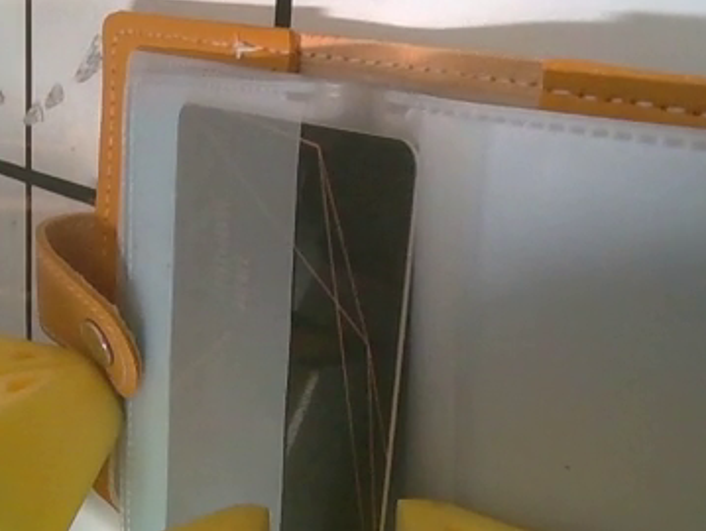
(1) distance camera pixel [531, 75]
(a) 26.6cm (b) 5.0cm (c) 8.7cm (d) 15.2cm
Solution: (c)
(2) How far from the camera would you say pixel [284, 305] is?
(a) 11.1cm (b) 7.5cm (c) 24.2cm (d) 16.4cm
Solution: (a)
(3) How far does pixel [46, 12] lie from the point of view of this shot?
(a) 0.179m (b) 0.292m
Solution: (a)
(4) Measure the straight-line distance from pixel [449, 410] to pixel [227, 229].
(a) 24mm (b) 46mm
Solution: (b)
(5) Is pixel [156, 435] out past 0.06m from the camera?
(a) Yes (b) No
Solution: (a)
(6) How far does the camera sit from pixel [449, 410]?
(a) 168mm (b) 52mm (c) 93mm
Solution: (c)
